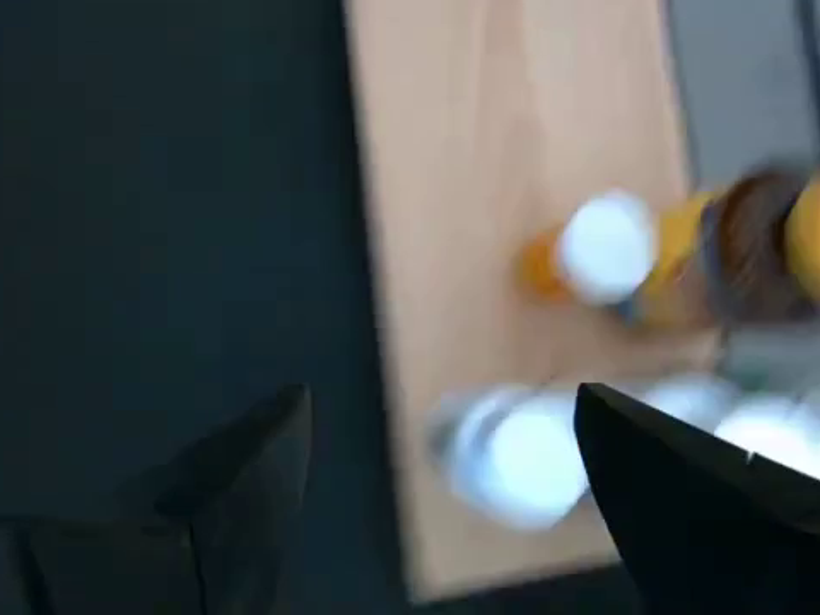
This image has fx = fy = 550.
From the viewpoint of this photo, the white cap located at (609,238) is 26 cm away.
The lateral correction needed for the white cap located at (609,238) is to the right.
